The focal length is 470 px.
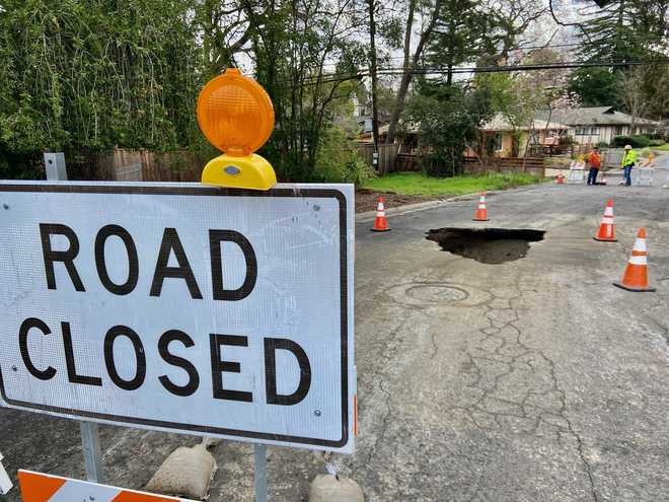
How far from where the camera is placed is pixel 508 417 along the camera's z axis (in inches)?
127

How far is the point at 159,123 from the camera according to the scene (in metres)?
8.20

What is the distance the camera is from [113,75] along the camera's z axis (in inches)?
287

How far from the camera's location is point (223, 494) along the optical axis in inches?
101

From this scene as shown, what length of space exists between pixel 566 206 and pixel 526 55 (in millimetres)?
19854

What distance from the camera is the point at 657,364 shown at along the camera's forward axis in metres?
3.96

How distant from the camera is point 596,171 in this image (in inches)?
879

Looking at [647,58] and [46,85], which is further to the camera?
[647,58]

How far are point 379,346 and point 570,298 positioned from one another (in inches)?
108

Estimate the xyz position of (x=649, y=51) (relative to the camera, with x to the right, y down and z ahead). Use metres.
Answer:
(11.30, -7.17, 16.98)

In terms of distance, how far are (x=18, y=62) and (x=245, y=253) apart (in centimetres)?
695

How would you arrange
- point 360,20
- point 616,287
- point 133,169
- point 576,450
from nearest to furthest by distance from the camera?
point 576,450
point 616,287
point 133,169
point 360,20

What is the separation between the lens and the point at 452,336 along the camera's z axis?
464cm

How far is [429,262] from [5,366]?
6710mm

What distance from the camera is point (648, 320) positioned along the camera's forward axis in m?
4.98

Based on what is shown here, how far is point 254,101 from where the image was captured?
114 centimetres

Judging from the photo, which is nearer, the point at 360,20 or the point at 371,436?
the point at 371,436

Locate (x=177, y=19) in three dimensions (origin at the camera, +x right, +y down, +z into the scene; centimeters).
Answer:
(-286, -422, 863)

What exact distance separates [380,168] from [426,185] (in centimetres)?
618

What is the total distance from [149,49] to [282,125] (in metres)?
7.05

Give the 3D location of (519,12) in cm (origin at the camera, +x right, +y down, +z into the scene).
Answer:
(986, -1270, 2522)

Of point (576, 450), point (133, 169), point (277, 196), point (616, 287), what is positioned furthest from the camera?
point (133, 169)

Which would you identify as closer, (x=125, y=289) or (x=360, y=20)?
(x=125, y=289)
